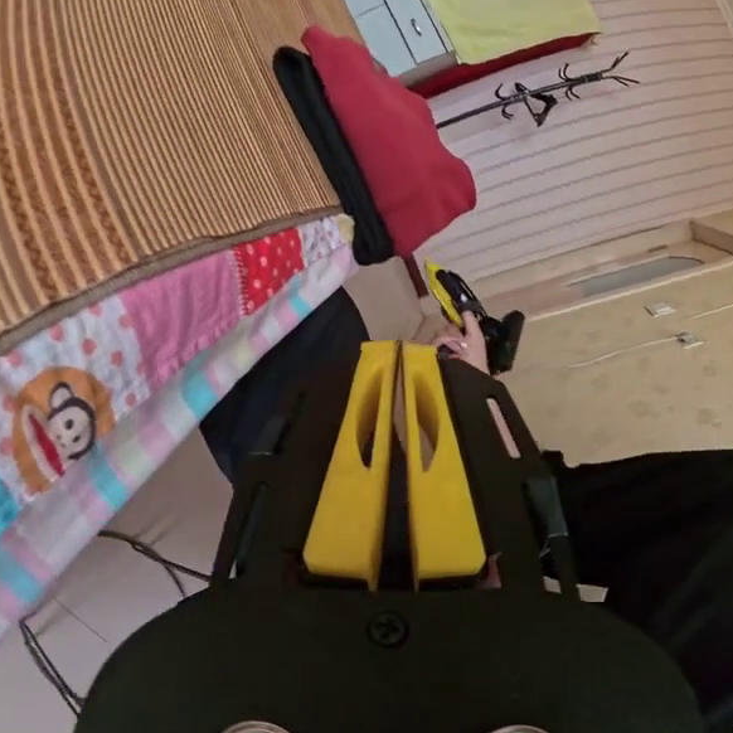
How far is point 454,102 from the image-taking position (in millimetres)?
2233

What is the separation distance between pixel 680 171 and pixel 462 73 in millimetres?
2020

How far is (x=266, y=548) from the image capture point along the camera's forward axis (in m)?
0.066

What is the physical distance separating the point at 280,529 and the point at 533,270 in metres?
3.334

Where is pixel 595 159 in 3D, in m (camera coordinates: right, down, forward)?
(1.819, -1.686, 2.187)

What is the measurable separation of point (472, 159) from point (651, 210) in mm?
1657

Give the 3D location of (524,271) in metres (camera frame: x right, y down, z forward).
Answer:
(1.418, -0.861, 2.926)

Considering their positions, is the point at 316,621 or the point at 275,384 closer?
the point at 316,621

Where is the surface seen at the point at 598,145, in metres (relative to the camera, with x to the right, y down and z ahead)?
(1.825, -1.779, 2.107)

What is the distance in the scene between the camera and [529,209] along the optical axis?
8.595 feet

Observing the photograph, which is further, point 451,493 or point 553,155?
point 553,155

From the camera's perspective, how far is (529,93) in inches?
75.97

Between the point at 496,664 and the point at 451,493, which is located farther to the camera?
the point at 451,493

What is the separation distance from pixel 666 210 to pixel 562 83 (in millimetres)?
1449

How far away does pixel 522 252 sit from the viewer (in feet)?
9.379

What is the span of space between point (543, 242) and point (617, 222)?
712mm

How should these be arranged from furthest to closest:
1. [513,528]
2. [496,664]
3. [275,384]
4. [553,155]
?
1. [553,155]
2. [275,384]
3. [513,528]
4. [496,664]

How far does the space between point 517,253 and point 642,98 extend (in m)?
1.784

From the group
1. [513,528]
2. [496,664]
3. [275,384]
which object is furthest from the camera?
[275,384]

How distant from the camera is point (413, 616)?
0.160ft

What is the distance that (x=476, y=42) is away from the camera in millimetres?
1697

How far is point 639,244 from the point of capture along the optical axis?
7.896 feet

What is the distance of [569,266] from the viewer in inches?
108.88
